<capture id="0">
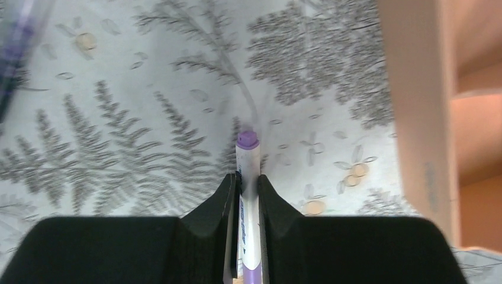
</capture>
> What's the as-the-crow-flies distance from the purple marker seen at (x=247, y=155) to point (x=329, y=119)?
5.0 cm
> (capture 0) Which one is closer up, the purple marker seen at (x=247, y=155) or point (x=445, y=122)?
Point (x=445, y=122)
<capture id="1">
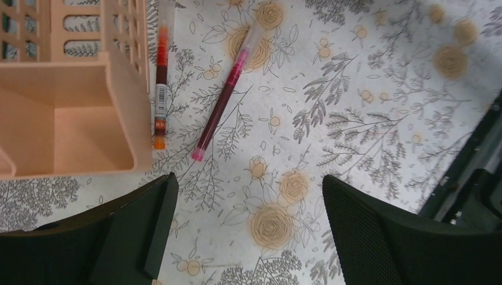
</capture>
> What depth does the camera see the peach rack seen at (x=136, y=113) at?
19.1 cm
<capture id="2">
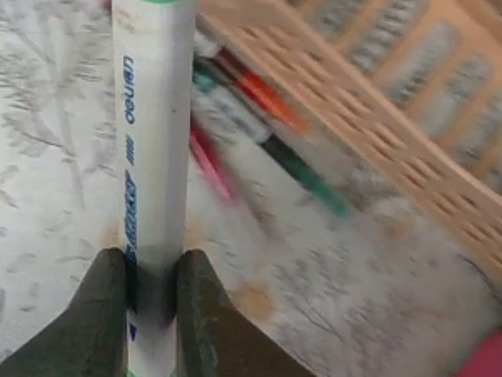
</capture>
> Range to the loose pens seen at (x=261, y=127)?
31.7 cm
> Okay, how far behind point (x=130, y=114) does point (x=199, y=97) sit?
19.9 cm
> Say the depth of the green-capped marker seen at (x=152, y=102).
11.4 cm
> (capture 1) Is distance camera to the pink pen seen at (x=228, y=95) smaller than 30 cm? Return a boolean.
True
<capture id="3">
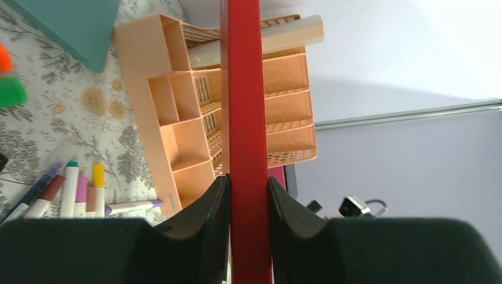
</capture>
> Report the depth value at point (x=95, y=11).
35.8 cm
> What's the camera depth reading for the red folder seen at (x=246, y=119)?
12.9 cm
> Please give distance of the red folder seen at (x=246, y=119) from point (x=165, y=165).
33.4 cm
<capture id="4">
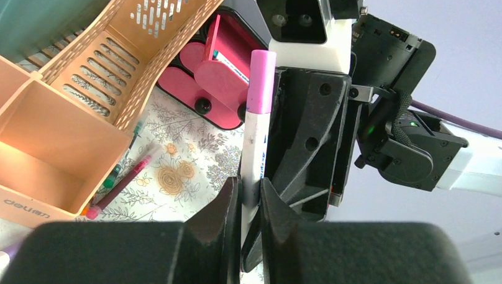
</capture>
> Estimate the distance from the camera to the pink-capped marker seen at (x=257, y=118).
13.4 cm
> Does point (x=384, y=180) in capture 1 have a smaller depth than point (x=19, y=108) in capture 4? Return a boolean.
False
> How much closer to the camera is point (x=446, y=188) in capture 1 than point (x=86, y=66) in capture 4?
9.8 cm
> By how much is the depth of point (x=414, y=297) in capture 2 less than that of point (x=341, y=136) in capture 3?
69.4 cm
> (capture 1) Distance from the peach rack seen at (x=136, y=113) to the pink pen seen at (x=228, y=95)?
8.1 cm
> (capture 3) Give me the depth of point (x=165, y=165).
42.8 cm
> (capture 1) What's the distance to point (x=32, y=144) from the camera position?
19.3 cm
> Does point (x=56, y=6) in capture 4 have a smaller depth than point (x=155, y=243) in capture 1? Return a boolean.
False
